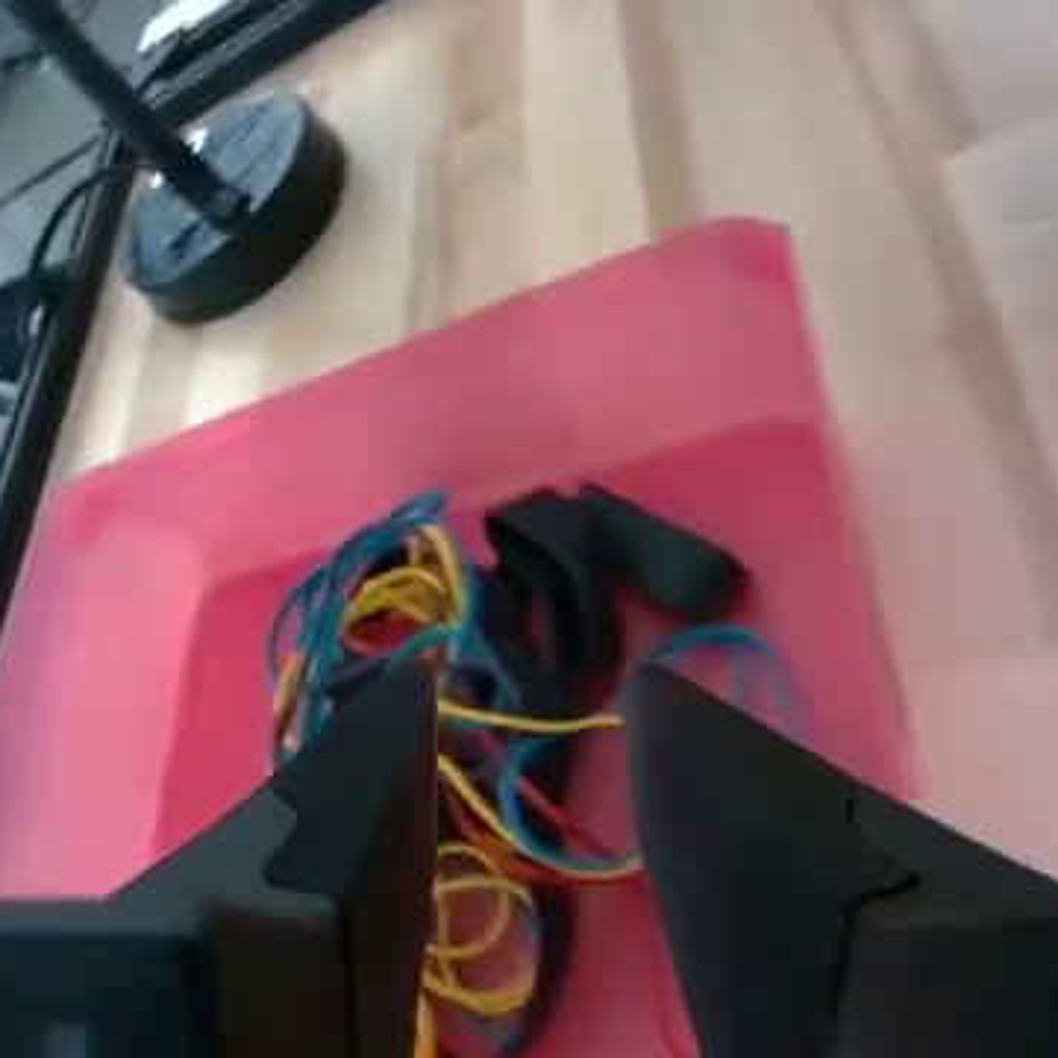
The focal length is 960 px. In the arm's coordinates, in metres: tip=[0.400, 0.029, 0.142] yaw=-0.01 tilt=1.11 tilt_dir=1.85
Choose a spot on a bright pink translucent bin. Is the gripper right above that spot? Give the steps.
Bright pink translucent bin: at (630, 383)
Spot straight below the gripper: (814, 969)
Offset right in the image ≈ -0.005 m
Offset up in the image ≈ 0.143 m
Image right, in the arm's axes = (cos(yaw), sin(yaw)) = (cos(-0.01), sin(-0.01)) = (1.000, -0.010)
Image up, in the arm's axes = (-sin(yaw), cos(yaw)) = (0.010, 1.000)
Move = offset right · image right + offset up · image up = -0.005 · (1.000, -0.010) + 0.143 · (0.010, 1.000) = (-0.004, 0.143) m
New position = tip + move = (0.400, 0.029) + (-0.004, 0.143) = (0.396, 0.172) m
Distance to move = √((-0.004)² + 0.143²) = 0.143 m
Lined up (within 0.02 m)? 0.143 ≥ 0.02, so no
